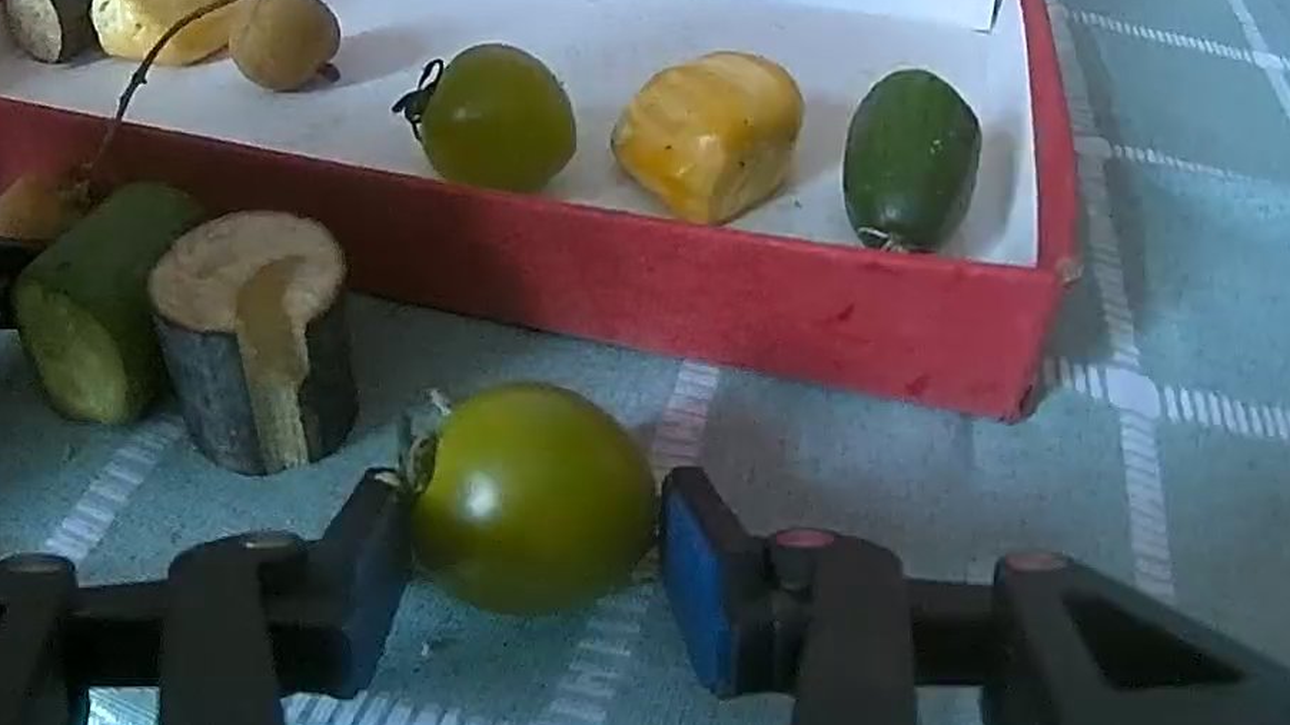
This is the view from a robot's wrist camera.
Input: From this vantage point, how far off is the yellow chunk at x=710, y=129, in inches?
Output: Roughly 9.3 in.
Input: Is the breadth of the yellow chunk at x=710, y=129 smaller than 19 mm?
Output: No
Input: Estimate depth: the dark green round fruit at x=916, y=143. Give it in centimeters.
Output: Roughly 21.7 cm.
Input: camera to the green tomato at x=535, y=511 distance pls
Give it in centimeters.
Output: About 12.8 cm.
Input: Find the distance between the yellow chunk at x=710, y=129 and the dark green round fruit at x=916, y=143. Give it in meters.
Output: They're about 0.046 m apart.
